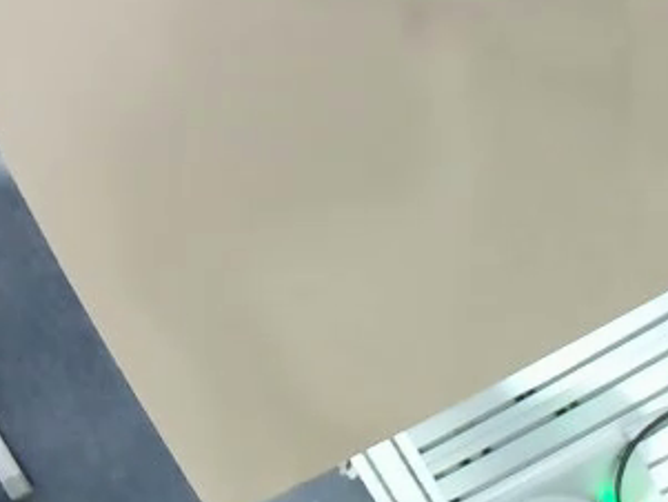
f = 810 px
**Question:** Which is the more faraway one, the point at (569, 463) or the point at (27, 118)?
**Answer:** point at (569, 463)

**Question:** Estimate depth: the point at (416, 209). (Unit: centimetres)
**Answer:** 56.6

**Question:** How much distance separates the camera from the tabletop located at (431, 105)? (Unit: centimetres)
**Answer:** 55.8

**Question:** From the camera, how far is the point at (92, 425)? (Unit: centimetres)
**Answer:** 161.7

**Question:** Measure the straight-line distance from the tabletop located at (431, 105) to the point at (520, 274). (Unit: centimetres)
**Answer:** 13.4

